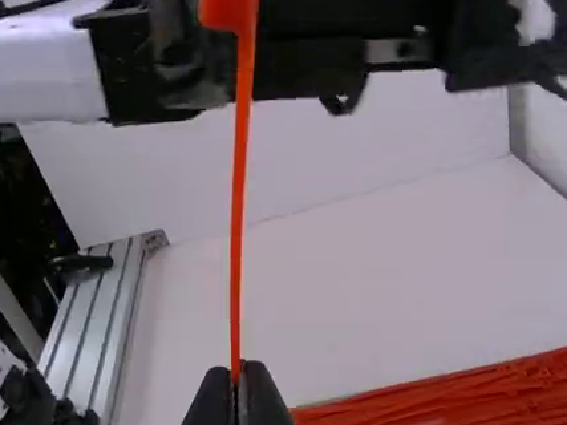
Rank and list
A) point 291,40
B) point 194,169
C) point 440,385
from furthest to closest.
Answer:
point 194,169 > point 440,385 > point 291,40

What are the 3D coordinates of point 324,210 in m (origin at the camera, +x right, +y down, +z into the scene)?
(0.069, -0.004, 0.913)

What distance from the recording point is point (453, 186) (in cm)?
88.4

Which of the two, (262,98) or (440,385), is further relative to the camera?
(440,385)

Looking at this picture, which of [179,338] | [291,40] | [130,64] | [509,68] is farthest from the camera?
[179,338]

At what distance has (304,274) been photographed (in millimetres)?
780

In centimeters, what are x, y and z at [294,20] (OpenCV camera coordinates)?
(0.3, -6.7, 18.1)

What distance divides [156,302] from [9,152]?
46.99 inches

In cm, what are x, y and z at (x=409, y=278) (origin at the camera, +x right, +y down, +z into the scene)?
(16.9, 8.8, 72.5)

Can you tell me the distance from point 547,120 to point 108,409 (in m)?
0.748

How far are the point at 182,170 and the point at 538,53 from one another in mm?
766

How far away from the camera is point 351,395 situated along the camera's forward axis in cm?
59.0

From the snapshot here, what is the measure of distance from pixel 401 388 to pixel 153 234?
51.4 centimetres

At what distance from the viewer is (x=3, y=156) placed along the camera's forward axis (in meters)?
1.692

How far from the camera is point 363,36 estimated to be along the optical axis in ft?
0.610

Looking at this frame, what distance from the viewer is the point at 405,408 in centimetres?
55.7

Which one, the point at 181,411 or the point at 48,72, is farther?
the point at 181,411

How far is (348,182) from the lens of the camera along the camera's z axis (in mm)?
908

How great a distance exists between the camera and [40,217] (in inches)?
71.50

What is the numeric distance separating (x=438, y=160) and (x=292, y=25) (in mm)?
775

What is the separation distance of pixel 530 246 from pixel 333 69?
2.079 ft

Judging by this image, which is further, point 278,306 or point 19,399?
point 278,306

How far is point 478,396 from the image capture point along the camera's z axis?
551mm
